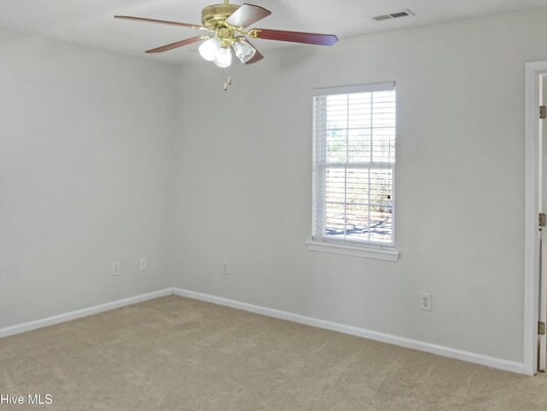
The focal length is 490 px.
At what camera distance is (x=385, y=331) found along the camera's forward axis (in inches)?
149

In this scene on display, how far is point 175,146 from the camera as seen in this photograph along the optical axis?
5158 mm

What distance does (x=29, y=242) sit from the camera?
405cm

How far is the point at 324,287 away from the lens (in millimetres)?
4115

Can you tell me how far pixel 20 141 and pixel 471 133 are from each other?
11.2 feet

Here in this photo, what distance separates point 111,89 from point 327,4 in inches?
93.0

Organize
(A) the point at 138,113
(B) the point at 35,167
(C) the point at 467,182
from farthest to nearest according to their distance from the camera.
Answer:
(A) the point at 138,113 → (B) the point at 35,167 → (C) the point at 467,182

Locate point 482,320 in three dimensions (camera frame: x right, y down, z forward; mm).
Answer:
(1433, 788, 3365)

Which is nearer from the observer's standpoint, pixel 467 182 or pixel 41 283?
pixel 467 182

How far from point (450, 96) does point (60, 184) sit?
3.21 m

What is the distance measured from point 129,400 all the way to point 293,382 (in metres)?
0.97

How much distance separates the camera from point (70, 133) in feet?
14.1

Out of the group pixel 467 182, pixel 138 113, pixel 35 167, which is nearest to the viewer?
pixel 467 182

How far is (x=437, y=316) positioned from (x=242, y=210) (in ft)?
6.49

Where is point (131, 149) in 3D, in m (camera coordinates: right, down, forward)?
(-1.37, -0.54, 4.78)

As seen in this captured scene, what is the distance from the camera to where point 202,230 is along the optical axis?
16.3 feet

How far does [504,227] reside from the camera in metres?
3.25

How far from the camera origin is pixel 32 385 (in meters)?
3.02

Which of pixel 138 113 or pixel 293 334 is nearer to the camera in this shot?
pixel 293 334

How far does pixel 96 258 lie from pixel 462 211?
318 cm

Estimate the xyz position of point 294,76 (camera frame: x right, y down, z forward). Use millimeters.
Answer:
(179, -1101, 4198)

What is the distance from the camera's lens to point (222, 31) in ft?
8.23

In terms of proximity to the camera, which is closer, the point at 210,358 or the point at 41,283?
the point at 210,358
